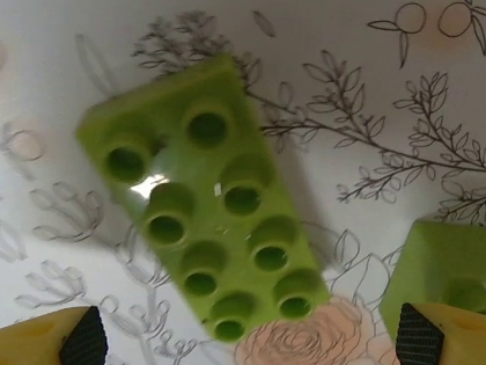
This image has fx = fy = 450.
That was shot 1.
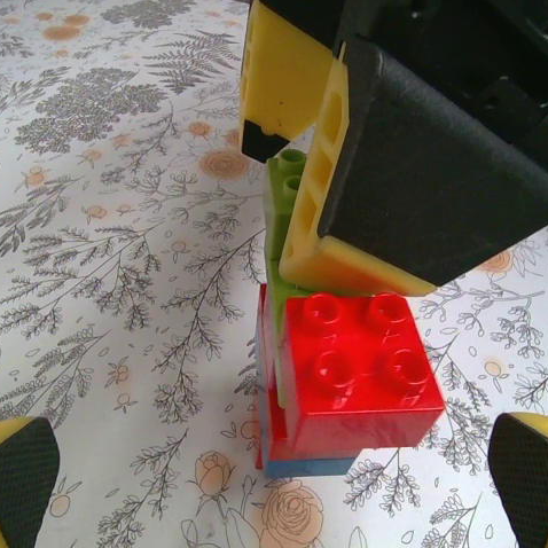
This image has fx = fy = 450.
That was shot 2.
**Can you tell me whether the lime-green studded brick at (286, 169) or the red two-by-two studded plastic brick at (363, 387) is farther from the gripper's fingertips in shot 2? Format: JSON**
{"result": "lime-green studded brick"}

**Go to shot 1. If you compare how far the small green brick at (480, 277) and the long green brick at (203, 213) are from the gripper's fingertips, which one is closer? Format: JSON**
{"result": "long green brick"}

